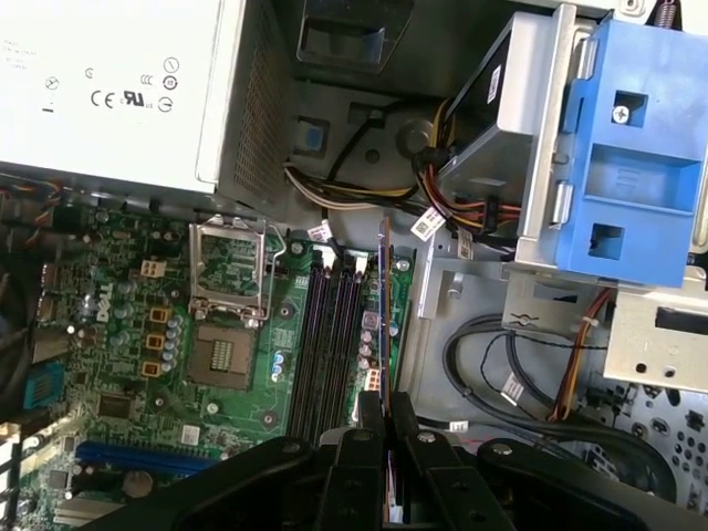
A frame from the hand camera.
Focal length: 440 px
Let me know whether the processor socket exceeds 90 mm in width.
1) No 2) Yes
1
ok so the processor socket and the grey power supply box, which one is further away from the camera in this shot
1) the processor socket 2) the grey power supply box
1
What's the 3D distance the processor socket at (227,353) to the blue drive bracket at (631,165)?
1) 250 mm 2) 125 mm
1
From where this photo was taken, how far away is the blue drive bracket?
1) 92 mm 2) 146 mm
2
